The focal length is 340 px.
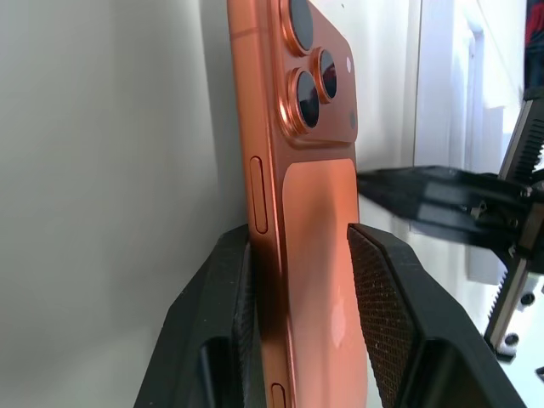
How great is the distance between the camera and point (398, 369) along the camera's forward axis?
0.063 meters

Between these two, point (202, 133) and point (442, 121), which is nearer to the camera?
point (202, 133)

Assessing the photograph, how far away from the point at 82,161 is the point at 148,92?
23mm

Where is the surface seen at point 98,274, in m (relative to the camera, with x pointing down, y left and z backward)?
(0.015, 0.037, -0.071)

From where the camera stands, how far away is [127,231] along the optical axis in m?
0.076

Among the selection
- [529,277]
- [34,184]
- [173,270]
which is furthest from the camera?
[529,277]

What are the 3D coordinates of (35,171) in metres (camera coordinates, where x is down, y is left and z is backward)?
(-0.007, 0.045, -0.063)

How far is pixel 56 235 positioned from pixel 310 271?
0.060m

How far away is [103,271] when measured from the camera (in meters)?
0.072

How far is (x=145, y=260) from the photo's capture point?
79mm

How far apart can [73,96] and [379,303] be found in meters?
0.077

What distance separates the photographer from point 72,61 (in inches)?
2.64

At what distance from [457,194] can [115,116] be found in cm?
13.4

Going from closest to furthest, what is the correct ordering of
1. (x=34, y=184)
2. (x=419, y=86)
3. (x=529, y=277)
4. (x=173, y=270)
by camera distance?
(x=34, y=184), (x=173, y=270), (x=529, y=277), (x=419, y=86)

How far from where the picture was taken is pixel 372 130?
0.173 metres

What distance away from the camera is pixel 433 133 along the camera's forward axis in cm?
23.0

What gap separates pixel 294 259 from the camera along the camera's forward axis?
0.271 ft

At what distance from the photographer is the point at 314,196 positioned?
94 mm

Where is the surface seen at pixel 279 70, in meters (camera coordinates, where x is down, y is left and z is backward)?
(-0.032, -0.002, -0.078)

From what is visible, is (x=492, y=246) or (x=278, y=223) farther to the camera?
(x=492, y=246)

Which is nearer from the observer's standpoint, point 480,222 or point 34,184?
point 34,184

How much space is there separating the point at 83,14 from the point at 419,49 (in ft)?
0.695

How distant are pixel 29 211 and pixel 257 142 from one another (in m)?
0.047
